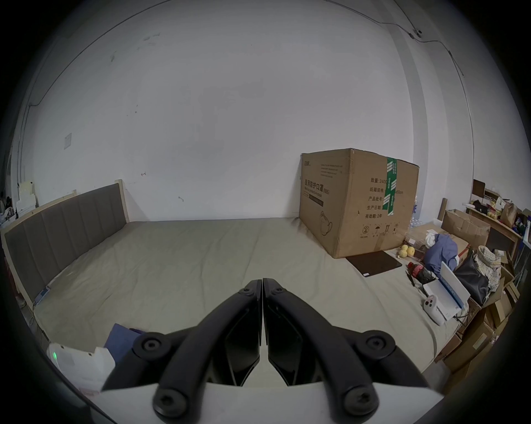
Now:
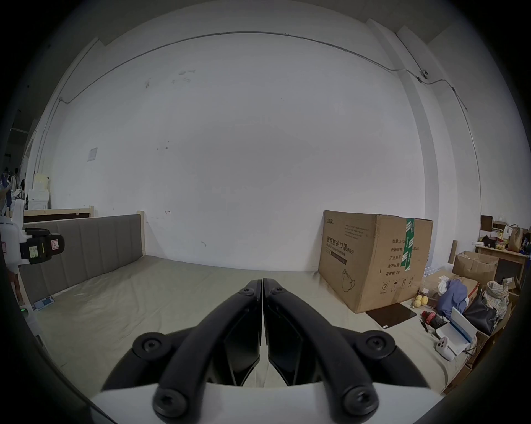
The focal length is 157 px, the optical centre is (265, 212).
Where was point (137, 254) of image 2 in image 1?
[121, 223]
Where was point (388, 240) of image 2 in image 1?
[365, 178]
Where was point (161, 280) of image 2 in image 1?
[141, 241]
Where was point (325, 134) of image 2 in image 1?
[299, 77]
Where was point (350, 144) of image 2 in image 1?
[328, 87]
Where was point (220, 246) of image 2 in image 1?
[197, 199]
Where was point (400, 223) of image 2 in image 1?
[380, 161]
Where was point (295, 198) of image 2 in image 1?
[269, 141]
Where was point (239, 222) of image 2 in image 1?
[213, 172]
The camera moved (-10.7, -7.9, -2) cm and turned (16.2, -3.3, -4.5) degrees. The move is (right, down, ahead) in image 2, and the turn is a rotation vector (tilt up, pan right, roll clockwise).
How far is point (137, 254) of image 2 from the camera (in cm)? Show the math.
Match in image 1: (121, 223)
Lens distortion: too large to triangulate
Estimated depth ≈ 98.6 cm
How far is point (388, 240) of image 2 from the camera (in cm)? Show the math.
Match in image 1: (365, 178)
Lens distortion: too large to triangulate
Estimated depth ≈ 57.7 cm
